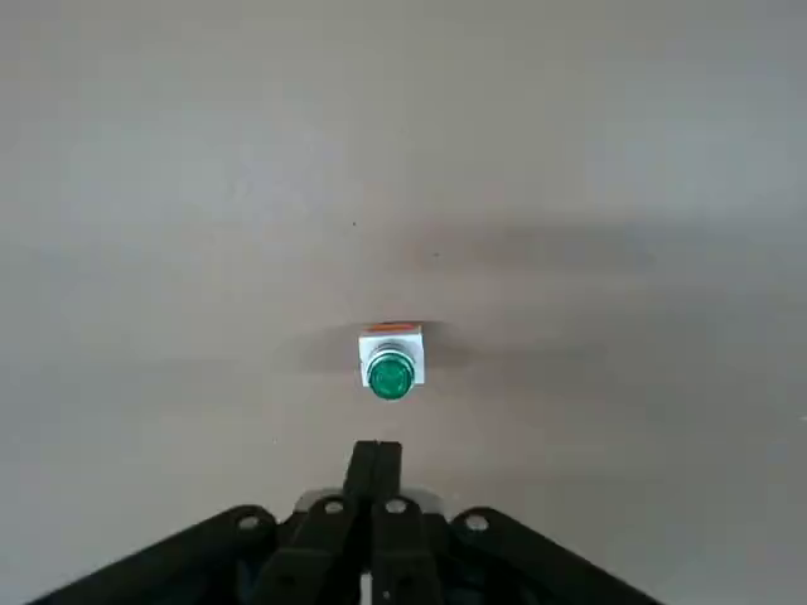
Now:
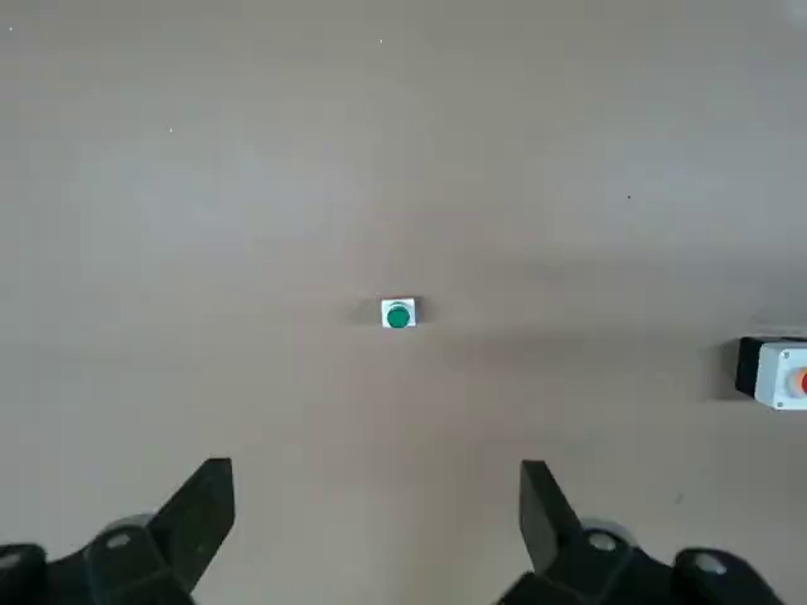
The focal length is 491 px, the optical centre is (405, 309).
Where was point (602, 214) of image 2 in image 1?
[770, 168]
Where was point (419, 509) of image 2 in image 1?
out of view
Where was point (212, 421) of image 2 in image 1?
[71, 541]
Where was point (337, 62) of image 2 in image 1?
out of view
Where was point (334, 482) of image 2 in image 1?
out of view
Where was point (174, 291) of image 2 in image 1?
out of view
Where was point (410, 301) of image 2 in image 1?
[415, 339]
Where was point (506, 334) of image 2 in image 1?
[585, 388]
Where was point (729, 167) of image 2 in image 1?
out of view
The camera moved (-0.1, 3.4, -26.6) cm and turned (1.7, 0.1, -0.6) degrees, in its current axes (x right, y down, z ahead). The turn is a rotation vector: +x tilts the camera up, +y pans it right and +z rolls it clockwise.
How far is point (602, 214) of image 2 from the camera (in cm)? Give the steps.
Same point in image 1: (770, 168)
Lens distortion: small
Without the rotation = (770, 168) rotated by (-1.7, -0.1, 0.6) degrees = (767, 188)
Disparity in x = 767 - 602 = 165 px
Pixels from centre = 767 - 405 = 362 px
Depth = (focal length * move right - pixels from centre * move ahead) / disparity = (491 * (-0.1) - 362 * (-26.6)) / 165 = (-49.1 - (-9629.2)) / 165 = 9580.1 / 165 = 58.1 cm
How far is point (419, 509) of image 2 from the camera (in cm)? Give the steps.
Same point in image 1: out of view, so can't triangulate
Depth by eye ≈ 63.1 cm
